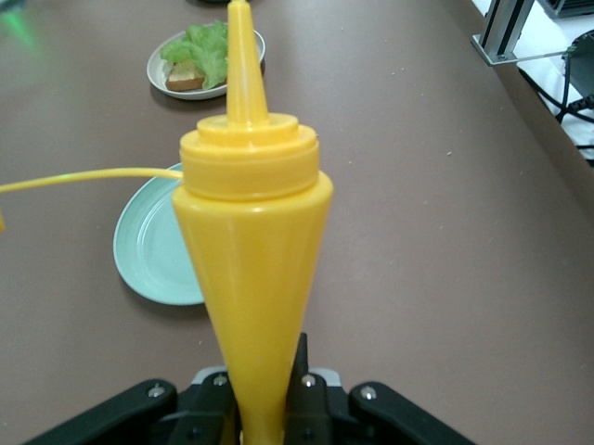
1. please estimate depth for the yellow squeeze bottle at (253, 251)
84 millimeters
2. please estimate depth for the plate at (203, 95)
545 millimeters
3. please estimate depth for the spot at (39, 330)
380 millimeters
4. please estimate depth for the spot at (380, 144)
476 millimeters
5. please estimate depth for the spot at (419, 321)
343 millimeters
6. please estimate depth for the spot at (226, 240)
82 millimeters
